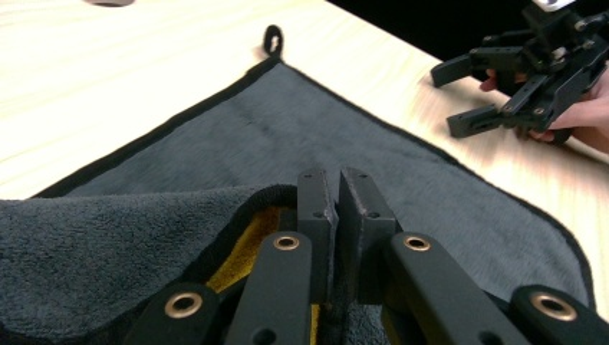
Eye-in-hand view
The point at 322,39 lies at roughly 36.5 cm from the camera.
For the cloth seen at 302,135 versus the point at 524,79, the deeper object is the point at 524,79.
In this image, the depth of the point at 550,109 is roughly 24.4 cm.
For the point at 184,183 versus the point at 461,128, the deeper object is the point at 461,128.
